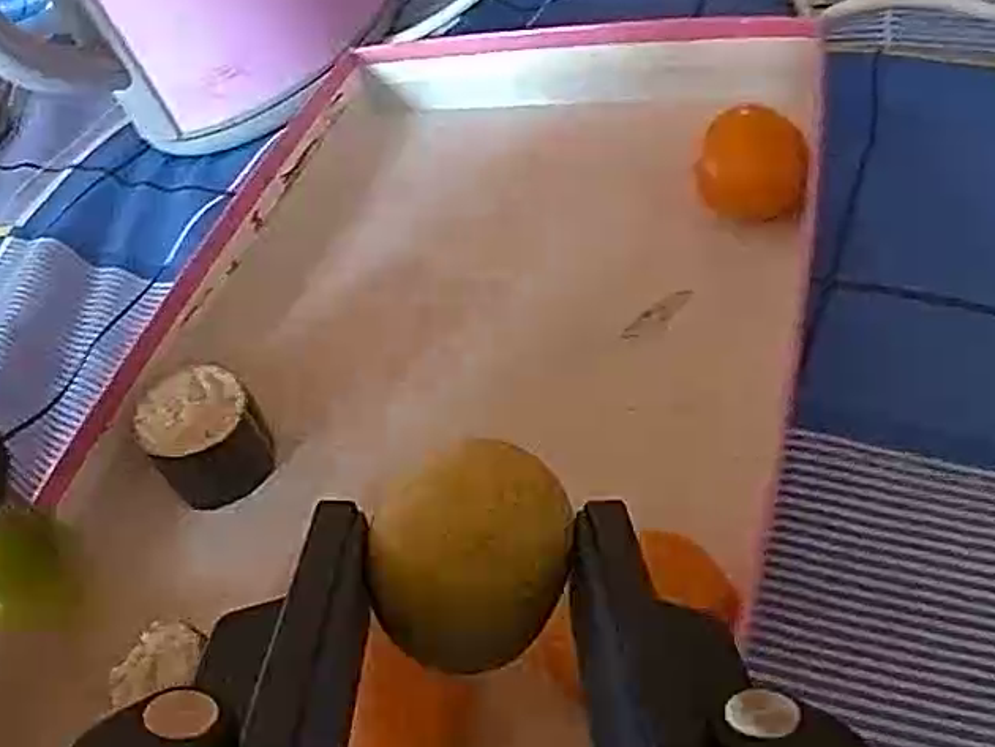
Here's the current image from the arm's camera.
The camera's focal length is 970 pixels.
The real-world width of the green fruit at x=466, y=551 is close to 0.024 meters.
In the real scene, the green fruit at x=466, y=551 and the carrot at x=405, y=738 are separated by 0.096 meters, point to point.
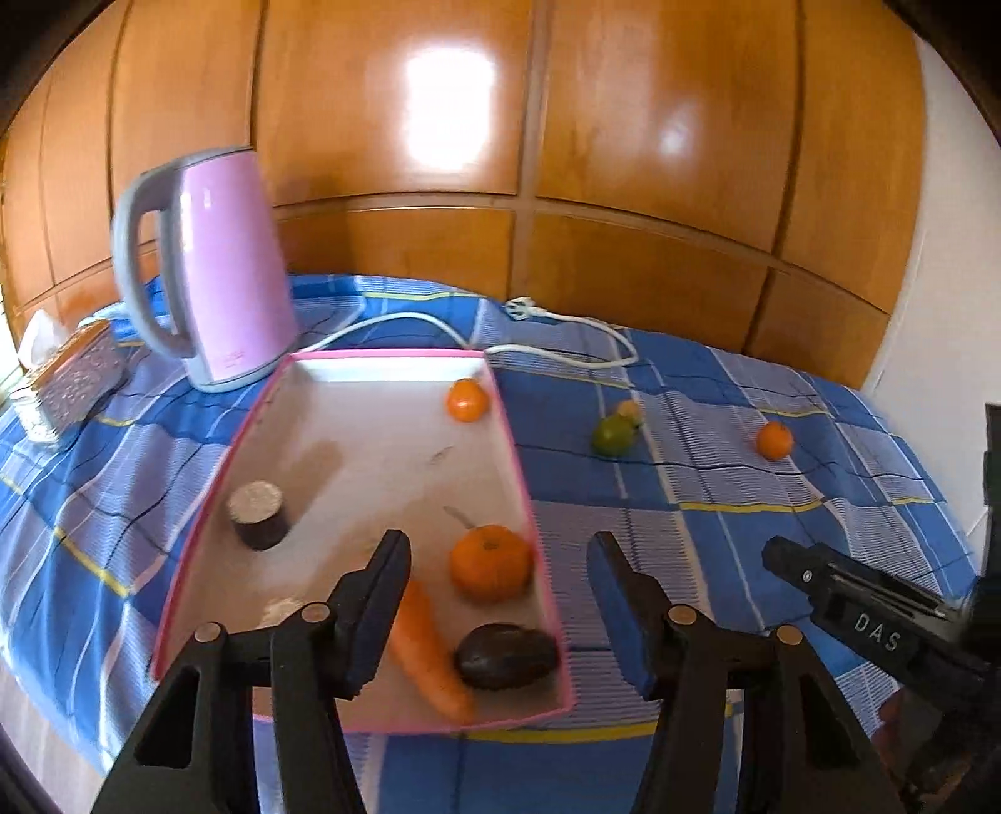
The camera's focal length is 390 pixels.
The real-world width of the orange at x=492, y=561 is close to 0.041 meters.
In the real scene, the carrot at x=418, y=648 and the orange at x=492, y=561 are separated by 0.055 meters, point to point.
